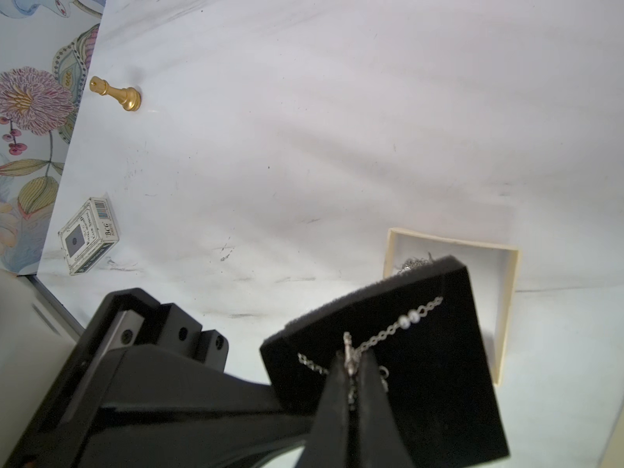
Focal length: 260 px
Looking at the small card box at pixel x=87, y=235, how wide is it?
9.4 centimetres
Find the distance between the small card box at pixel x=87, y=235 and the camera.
35.5 centimetres
